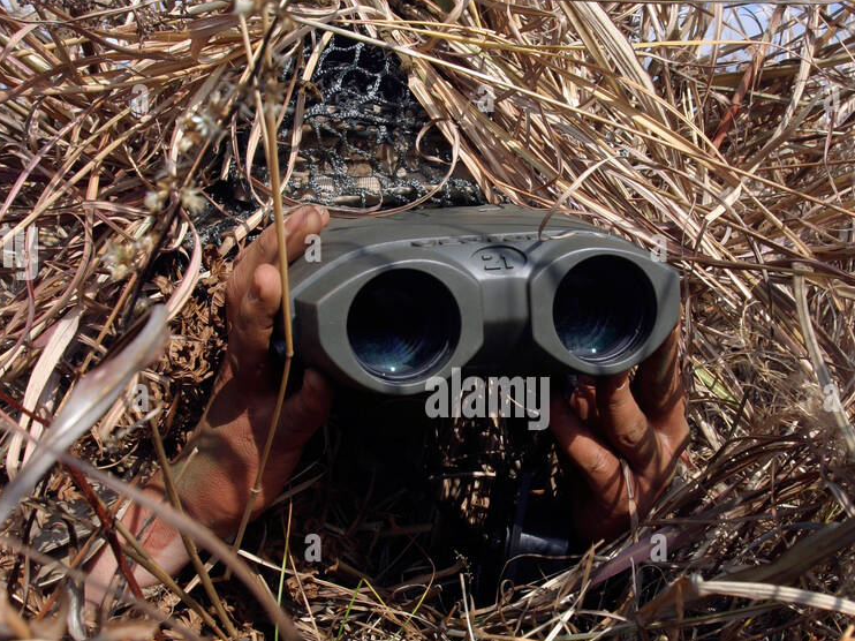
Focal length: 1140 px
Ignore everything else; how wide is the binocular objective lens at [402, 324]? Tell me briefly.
Roughly 53 mm.

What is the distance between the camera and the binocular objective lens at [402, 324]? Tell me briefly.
It's 537 mm away.

